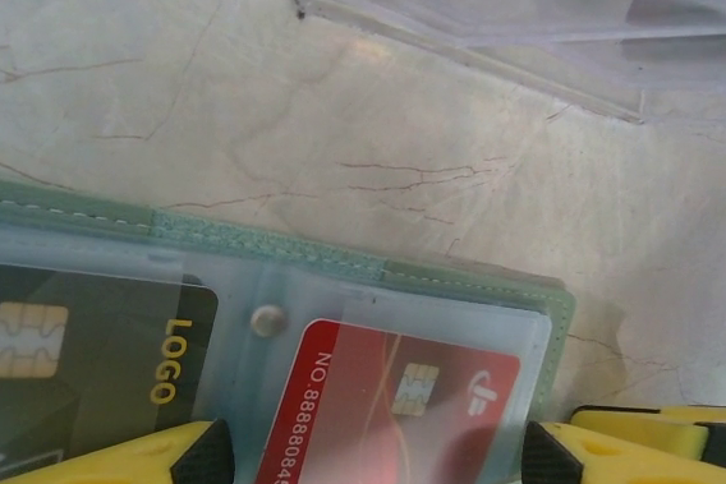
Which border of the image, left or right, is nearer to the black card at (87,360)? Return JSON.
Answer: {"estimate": "left"}
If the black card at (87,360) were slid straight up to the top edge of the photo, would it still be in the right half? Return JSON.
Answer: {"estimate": "no"}
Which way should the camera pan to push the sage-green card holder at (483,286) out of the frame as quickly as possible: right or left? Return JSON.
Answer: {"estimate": "left"}
